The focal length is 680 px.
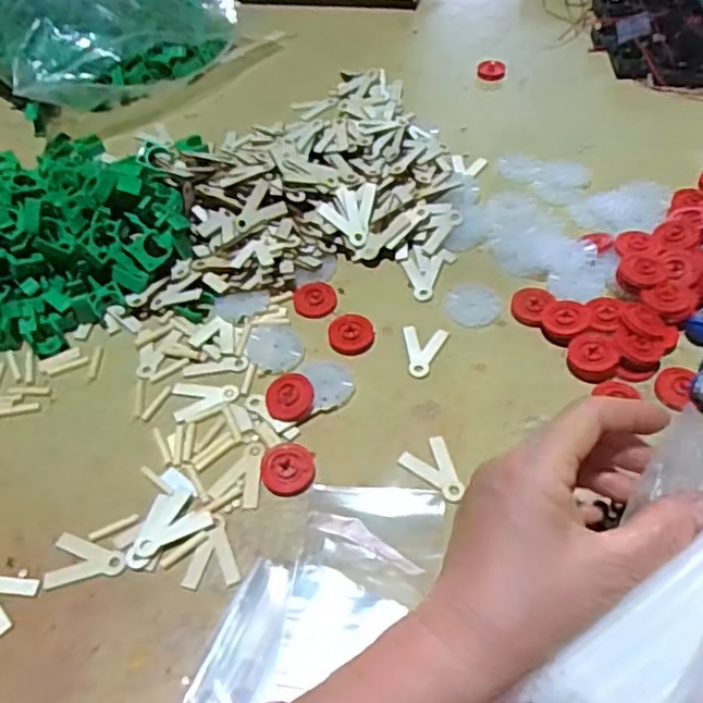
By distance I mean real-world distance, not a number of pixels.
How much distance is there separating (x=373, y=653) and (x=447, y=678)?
0.034 metres

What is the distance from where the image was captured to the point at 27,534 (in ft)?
1.313

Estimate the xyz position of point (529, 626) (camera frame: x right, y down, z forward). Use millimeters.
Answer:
(69, 106, 261)

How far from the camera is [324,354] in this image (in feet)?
1.563

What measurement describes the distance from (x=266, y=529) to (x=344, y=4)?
2.138 feet

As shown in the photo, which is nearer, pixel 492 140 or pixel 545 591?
pixel 545 591

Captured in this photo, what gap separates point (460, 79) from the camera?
0.688 m

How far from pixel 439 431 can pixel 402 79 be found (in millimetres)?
415

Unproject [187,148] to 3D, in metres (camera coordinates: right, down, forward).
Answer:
(-0.148, -0.184, 0.612)

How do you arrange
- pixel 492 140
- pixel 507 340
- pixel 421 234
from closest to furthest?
pixel 507 340 < pixel 421 234 < pixel 492 140

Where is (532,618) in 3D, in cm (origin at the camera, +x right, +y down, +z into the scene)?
(7.0, 10.3, 26.2)

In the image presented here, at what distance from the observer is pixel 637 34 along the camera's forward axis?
67.3 centimetres

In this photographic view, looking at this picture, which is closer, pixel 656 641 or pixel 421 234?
pixel 656 641

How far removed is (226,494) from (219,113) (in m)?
0.422

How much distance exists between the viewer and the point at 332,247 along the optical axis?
0.529 metres

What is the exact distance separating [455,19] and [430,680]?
0.726 m

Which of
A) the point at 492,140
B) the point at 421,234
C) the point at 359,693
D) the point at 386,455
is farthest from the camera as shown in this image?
the point at 492,140

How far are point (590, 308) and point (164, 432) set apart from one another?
0.301 meters

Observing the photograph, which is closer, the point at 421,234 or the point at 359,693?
the point at 359,693

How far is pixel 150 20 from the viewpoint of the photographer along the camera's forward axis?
68.6 centimetres

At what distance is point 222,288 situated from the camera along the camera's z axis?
0.498 meters

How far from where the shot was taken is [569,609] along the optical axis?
26.6 centimetres

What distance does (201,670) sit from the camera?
0.335 meters
